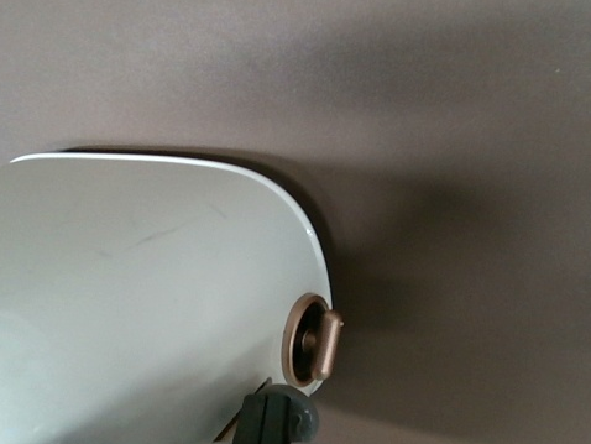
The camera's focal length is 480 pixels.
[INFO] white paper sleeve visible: NO
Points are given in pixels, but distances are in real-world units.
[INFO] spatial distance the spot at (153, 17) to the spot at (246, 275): 13.3 cm
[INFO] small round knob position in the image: (317, 339)
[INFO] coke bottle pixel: No coke bottle in view
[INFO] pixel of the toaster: (110, 337)
